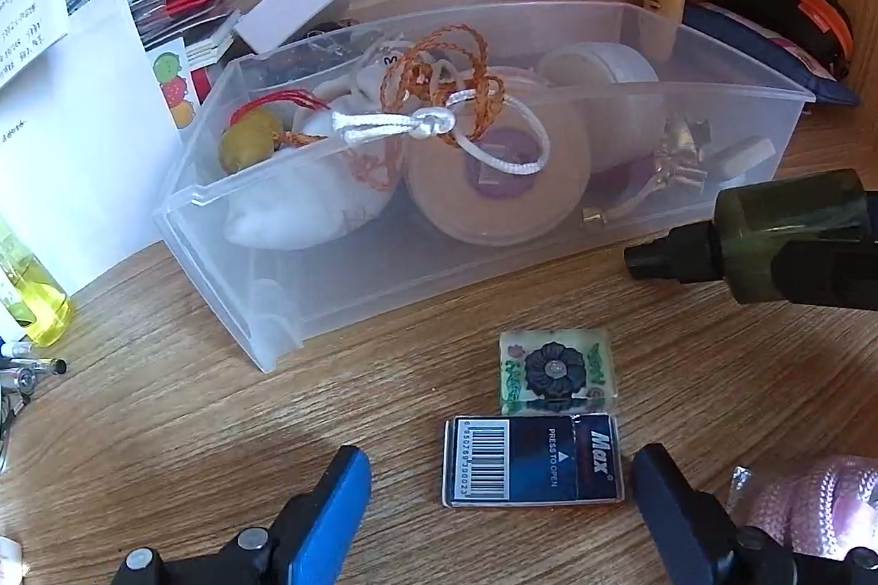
Q1. From the camera's view, is it untrue that the dark green bottle near [782, 238] is not to the left of the square floral tile near [555, 372]?
A1. no

Q2. Which direction, left or right from the camera's perspective, does the square floral tile near [555, 372] travel if someone pushes it directly away from the dark green bottle near [782, 238]?
A2. left

